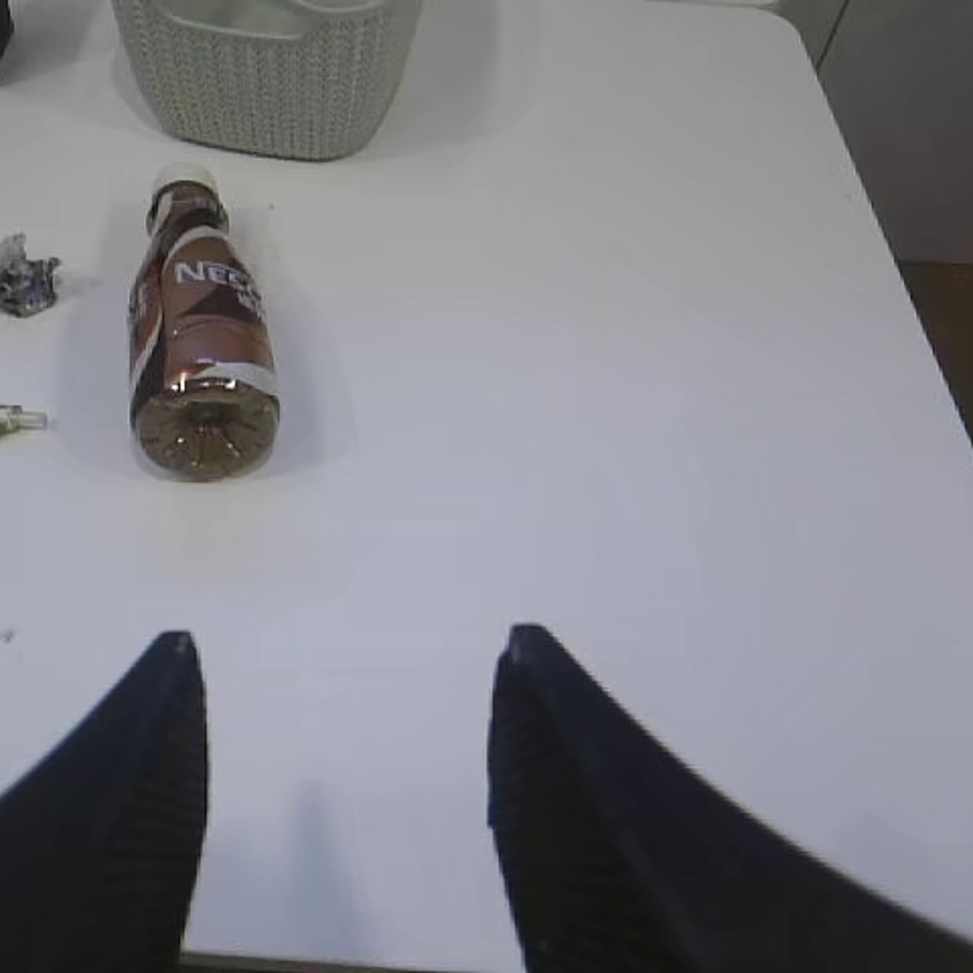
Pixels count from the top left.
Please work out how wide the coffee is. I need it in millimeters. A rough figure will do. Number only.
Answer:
55
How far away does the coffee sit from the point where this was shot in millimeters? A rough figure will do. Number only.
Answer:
378
